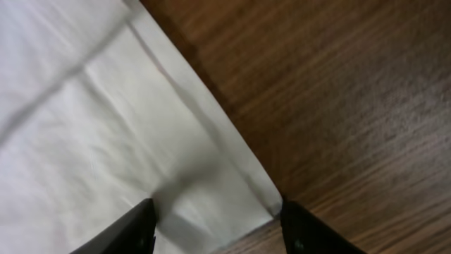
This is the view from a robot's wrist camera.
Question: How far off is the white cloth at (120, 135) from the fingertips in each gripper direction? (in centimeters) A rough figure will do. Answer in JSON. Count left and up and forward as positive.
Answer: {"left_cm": 4, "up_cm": 3, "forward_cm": 2}

